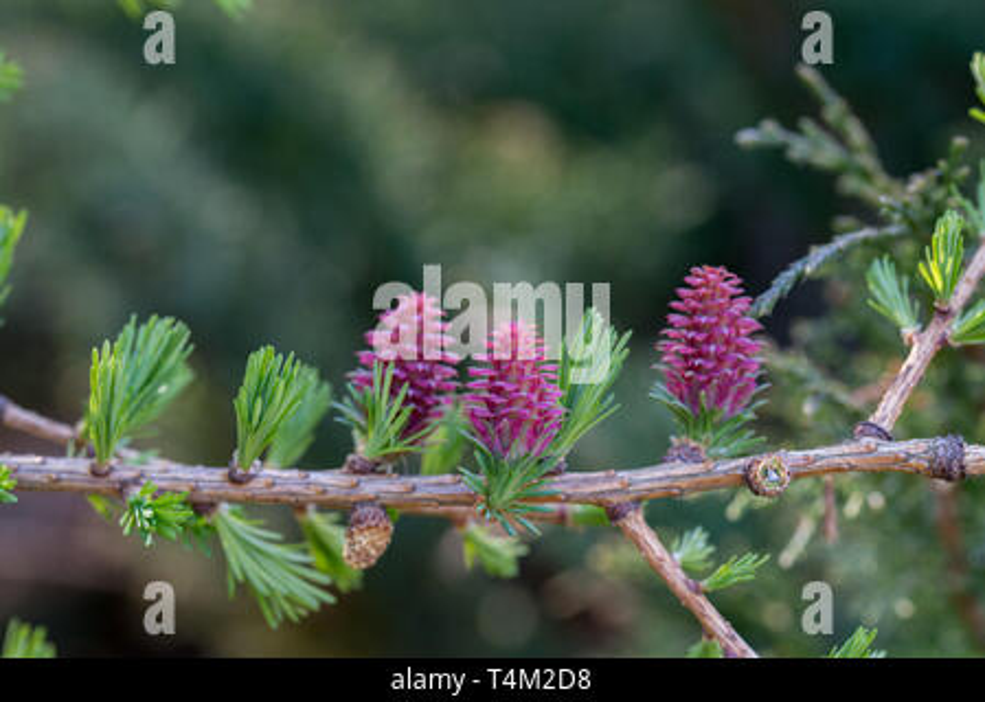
Find the distance between the thin side branch at (681,582) and the small brown cone at (367,536). Report lengths in inches. Answer: 1.8in.
What's the camera's distance to the small brown cone at (367,536), in inches? Answer: 8.3in.
